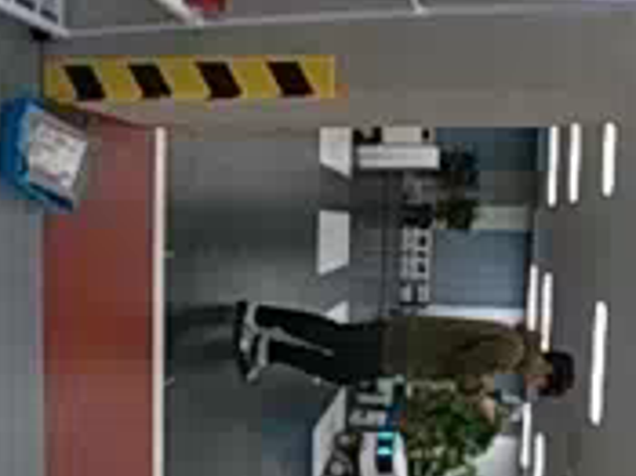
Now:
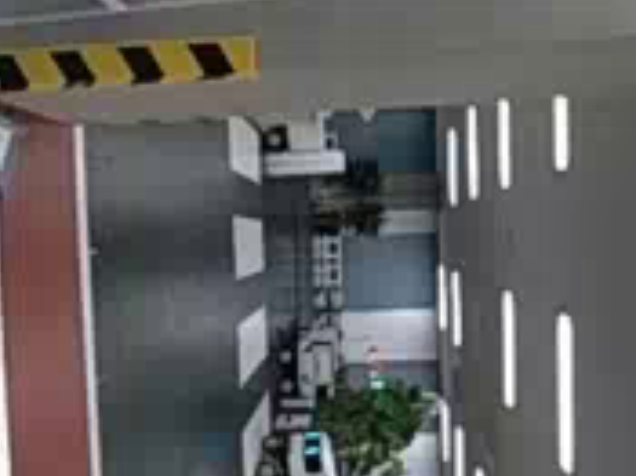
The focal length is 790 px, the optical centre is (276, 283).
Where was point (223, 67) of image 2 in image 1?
[302, 86]
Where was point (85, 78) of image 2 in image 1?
[161, 91]
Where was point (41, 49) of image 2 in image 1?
[118, 61]
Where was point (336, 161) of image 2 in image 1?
[430, 157]
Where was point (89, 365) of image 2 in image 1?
[157, 366]
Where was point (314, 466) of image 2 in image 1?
[385, 467]
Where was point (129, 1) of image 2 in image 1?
[208, 17]
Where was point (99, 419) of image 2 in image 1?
[165, 419]
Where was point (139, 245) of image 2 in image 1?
[218, 243]
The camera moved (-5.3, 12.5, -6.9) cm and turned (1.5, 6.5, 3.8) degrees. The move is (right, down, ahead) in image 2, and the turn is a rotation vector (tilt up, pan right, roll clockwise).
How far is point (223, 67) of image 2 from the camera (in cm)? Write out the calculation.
In image 1: (302, 86)
Lens distortion: small
With the camera's turn undone = (302, 86) rotated by (-1.5, -6.5, -3.8) degrees = (200, 109)
Parallax in y = 109 - 67 = 42 px
Pixels from centre = 109 - 283 = -174 px
Depth = (focal length · move down - pixels from centre · move ahead) / parallax = (790 · 12.5 - (-174) · (-6.9)) / 42 = (9875 - 1200.6) / 42 = 8674.4 / 42 = 206.5 cm
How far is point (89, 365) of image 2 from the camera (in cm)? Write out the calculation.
In image 1: (157, 366)
Lens distortion: small
With the camera's turn undone = (157, 366) rotated by (-1.5, -6.5, -3.8) degrees = (70, 400)
Parallax in y = 400 - 365 = 35 px
Pixels from centre = 400 - 283 = 117 px
Depth = (focal length · move down - pixels from centre · move ahead) / parallax = (790 · 12.5 - 117 · (-6.9)) / 35 = (9875 - (-807.3)) / 35 = 10682.3 / 35 = 305.2 cm
